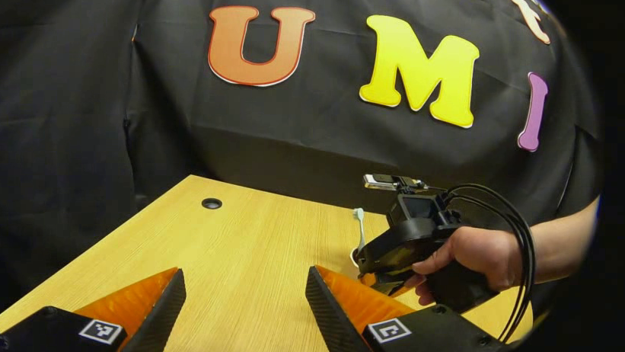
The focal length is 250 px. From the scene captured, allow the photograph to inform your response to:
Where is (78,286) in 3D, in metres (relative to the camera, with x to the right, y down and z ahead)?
(-0.328, 0.194, 0.195)

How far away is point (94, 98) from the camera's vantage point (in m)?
0.420

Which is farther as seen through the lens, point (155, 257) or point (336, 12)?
point (336, 12)

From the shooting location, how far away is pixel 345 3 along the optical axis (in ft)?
1.660

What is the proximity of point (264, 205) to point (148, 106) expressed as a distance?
47.9cm

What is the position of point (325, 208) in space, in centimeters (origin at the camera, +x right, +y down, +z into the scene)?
(4.0, 10.6, 70.5)

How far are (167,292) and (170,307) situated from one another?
0.43 inches

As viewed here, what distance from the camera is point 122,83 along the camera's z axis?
486mm

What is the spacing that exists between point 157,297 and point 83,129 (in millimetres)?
655

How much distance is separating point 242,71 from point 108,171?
0.527 metres

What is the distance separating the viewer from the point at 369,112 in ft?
2.024

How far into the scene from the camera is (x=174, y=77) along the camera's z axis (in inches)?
21.44

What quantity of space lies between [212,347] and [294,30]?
2.507 feet

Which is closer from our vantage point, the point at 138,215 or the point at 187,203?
the point at 138,215

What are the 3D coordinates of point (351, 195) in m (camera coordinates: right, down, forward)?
(0.117, 0.064, 0.714)

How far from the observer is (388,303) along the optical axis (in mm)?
103

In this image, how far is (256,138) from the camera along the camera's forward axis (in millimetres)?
638

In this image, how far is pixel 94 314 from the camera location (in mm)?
56

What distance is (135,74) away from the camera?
50.7cm

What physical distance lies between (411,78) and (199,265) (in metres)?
0.692
